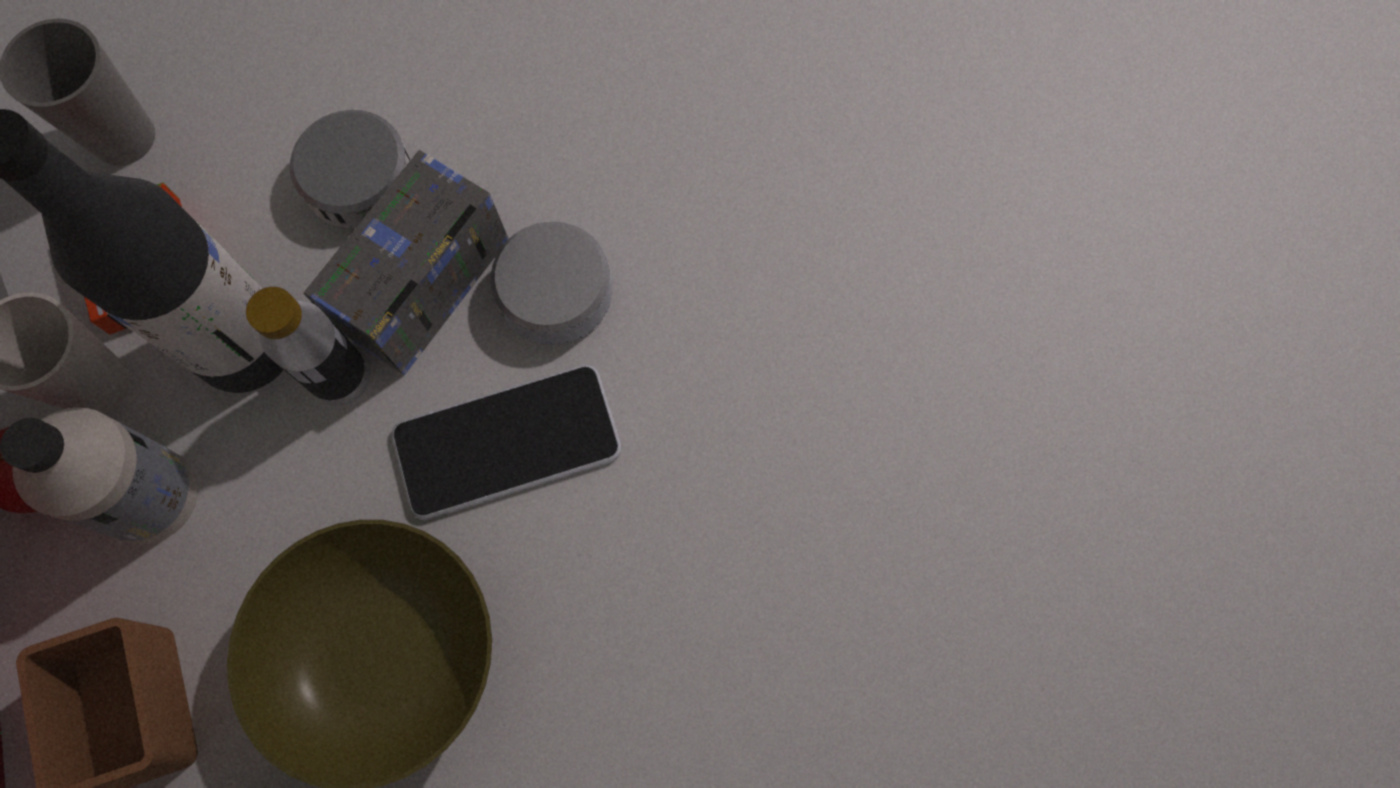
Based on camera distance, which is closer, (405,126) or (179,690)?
(179,690)

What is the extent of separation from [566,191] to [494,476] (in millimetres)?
227

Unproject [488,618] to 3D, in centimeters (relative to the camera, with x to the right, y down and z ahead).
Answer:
(-13.4, 14.3, 73.4)

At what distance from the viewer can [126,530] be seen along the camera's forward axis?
75.9 cm

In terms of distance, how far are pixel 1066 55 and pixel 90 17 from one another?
0.777 meters

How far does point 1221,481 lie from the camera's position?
0.804 m

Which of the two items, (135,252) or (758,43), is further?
(758,43)

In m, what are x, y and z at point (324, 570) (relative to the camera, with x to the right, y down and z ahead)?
(-0.251, 0.118, 0.773)

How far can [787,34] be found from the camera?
912 mm

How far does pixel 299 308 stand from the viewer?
0.714 metres

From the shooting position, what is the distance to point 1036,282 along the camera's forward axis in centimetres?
84.9

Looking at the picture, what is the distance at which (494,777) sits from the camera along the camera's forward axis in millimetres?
754

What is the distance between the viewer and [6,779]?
29.85 inches

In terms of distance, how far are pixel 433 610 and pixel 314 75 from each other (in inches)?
17.10

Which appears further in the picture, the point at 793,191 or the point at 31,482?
the point at 793,191

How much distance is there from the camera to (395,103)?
2.950ft

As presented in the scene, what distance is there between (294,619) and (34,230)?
374mm
